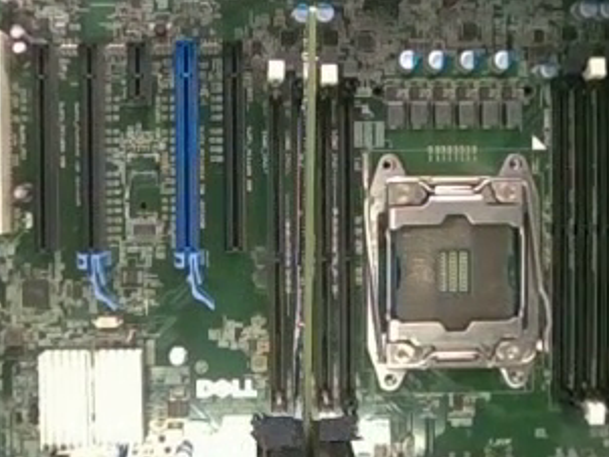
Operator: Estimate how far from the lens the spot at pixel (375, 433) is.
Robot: Maybe 358 mm.
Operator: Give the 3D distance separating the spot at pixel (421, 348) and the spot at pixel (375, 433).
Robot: About 43 mm apart.
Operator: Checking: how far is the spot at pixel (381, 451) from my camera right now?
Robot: About 358 mm from the camera.
